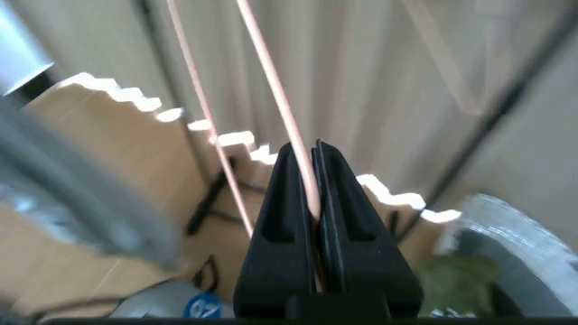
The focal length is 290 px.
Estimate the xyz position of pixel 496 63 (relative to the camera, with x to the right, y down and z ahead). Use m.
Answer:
(0.524, -0.249, 0.726)

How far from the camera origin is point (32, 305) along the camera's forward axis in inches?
40.00

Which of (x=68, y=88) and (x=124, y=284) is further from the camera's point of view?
(x=68, y=88)

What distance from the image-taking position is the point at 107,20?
3.260ft

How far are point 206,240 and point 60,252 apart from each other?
0.55 meters

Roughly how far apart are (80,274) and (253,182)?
0.71m

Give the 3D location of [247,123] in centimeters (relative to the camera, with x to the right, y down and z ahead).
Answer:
(-16.1, -16.9, 125.0)

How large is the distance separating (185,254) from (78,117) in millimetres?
908

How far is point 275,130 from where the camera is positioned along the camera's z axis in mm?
1229

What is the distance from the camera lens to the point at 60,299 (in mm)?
1026

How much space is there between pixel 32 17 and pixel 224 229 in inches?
42.53

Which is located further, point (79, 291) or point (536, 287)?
point (79, 291)

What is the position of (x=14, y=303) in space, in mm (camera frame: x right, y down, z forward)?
(-943, 490, 1021)

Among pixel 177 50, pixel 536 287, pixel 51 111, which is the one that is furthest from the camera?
pixel 51 111

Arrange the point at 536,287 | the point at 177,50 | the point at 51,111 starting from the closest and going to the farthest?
the point at 536,287 < the point at 177,50 < the point at 51,111

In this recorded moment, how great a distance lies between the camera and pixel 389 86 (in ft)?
2.89

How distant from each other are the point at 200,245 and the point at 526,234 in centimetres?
101.9

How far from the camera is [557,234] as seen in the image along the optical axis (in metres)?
0.69

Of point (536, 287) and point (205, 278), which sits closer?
point (536, 287)

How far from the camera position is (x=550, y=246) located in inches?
28.46

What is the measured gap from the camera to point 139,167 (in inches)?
50.68

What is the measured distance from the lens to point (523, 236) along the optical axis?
764mm

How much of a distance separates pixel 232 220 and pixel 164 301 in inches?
16.20
